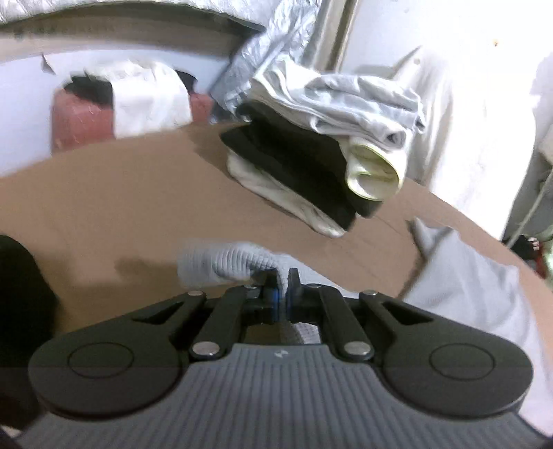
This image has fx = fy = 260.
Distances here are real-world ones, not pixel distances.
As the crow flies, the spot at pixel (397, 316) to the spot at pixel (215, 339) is 2.5 in.
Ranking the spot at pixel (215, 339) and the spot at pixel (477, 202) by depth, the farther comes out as the spot at pixel (477, 202).
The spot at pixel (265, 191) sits 12.4 in from the camera.
